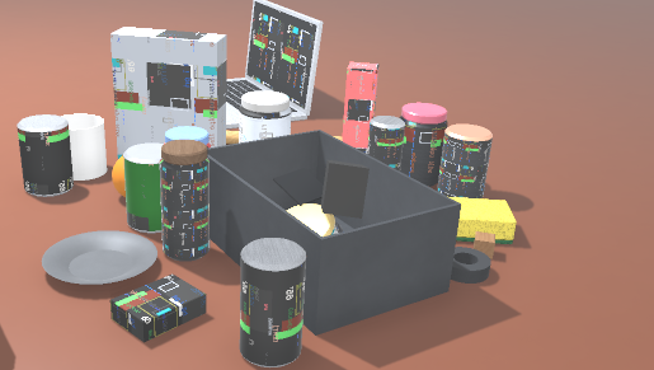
If I'm looking through this camera, how far away is point (582,132)? 61.3in.
Can you estimate how far the jar located at (423,141) is from point (409,266)? Looks like 14.6in.
What's the distance to the can located at (272,301) from the camera position? I'd estimate 28.5in.
How far away does the jar located at (423,141) sit from the point where this was shot? 47.1in, roughly.
What depth does the camera see point (200,134) at? About 42.1in.
Does point (361,300) sit beyond the 20in mark from the camera? Yes.
What's farther from the viewpoint: point (151,186) or point (99,165)? Looks like point (99,165).
